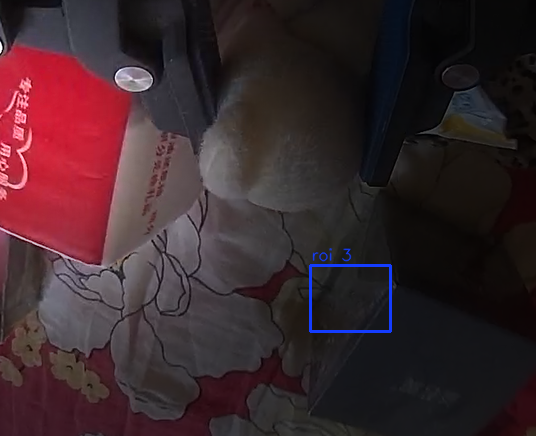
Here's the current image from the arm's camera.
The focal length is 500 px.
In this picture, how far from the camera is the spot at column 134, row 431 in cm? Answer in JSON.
{"estimate_cm": 28.6}
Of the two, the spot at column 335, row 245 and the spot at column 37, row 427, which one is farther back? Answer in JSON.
{"estimate": "spot at column 37, row 427"}
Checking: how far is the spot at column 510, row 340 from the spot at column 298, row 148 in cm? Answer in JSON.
{"estimate_cm": 12.1}
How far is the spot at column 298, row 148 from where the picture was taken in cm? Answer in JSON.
{"estimate_cm": 9.1}
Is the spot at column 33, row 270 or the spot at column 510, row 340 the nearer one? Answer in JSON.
{"estimate": "spot at column 510, row 340"}
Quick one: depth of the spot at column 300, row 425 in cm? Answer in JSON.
{"estimate_cm": 26.5}
